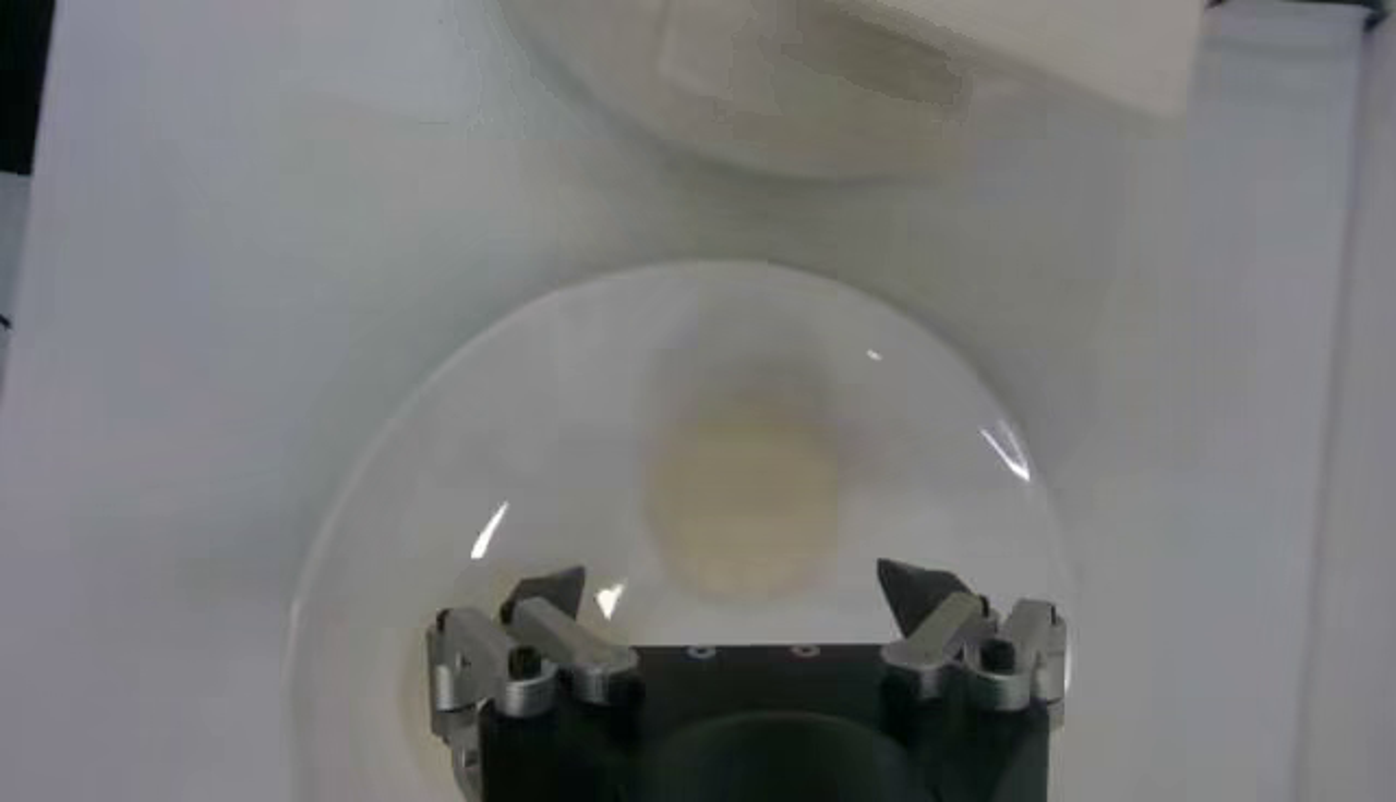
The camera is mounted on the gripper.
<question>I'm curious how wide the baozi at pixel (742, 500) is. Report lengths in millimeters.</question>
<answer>Around 80 millimeters</answer>
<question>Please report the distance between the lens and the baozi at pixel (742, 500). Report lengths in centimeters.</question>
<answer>Around 29.5 centimeters</answer>
